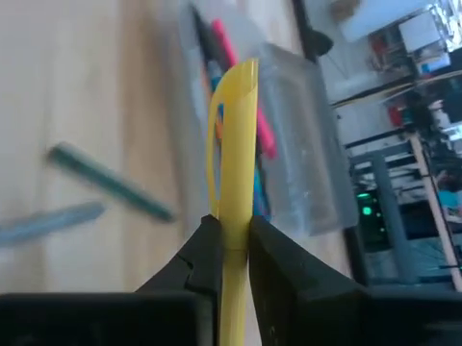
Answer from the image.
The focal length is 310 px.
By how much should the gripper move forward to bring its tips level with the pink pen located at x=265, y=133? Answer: 7.0 inches
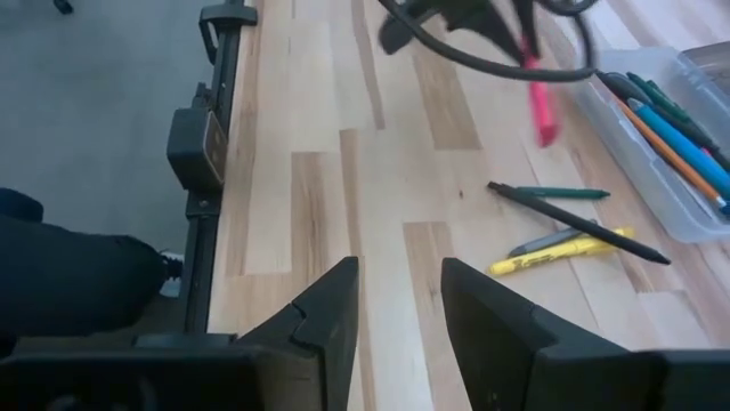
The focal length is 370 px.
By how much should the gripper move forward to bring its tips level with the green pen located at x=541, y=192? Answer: 8.4 inches
